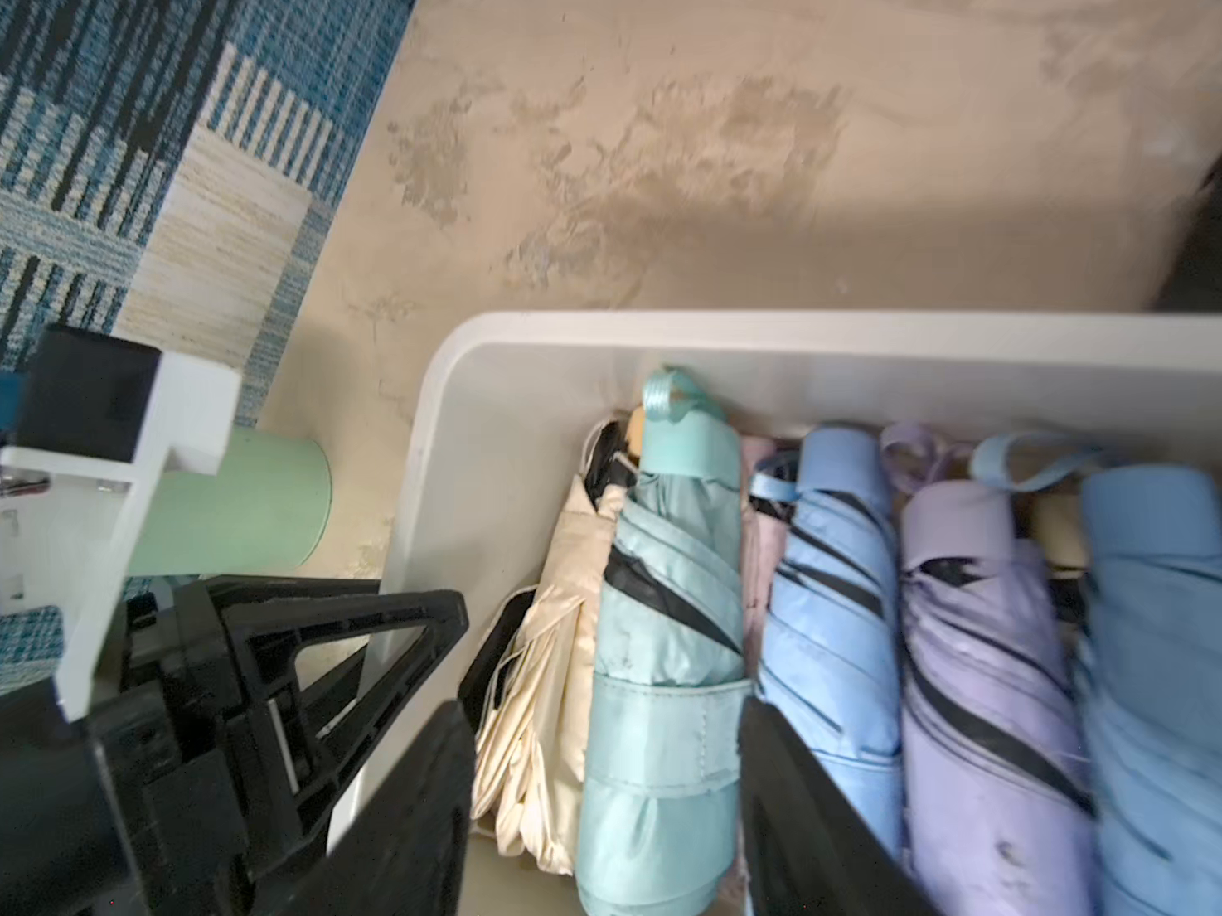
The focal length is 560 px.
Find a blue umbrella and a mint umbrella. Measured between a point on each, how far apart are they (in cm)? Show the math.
Blue umbrella: at (835, 602), depth ≈ 18.7 cm
Mint umbrella: at (671, 619), depth ≈ 18.9 cm
Difference in the image plane ≈ 5.5 cm
Depth difference = 18.9 − 18.7 = 0.2 cm
Straight-line distance = √(difference in the image plane² + depth difference²) = √(5.5² + 0.2²) = 5.5 cm
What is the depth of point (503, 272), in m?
0.42
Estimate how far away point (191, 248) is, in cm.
50.1
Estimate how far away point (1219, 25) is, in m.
0.24
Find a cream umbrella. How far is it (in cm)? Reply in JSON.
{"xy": [551, 619], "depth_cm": 23.2}
